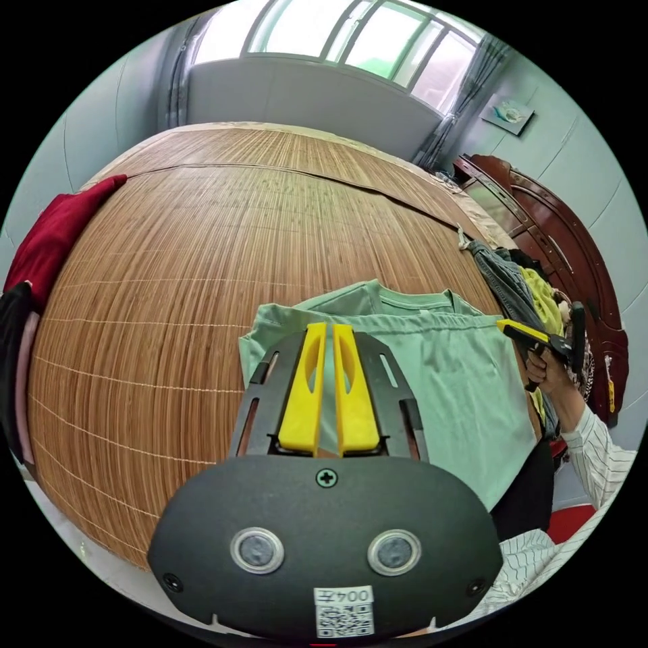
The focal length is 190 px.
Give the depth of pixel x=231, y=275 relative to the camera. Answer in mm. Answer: 243
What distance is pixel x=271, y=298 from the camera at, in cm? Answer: 24.6
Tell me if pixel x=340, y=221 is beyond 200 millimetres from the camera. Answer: Yes.
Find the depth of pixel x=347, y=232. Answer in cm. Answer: 36.3
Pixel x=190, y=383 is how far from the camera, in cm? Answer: 17.2
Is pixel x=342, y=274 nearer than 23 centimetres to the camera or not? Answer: No.
